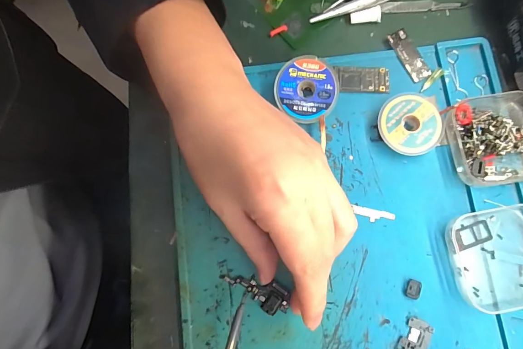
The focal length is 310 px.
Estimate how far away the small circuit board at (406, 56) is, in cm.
23.8
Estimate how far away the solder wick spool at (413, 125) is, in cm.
22.4
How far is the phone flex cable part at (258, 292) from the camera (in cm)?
20.9
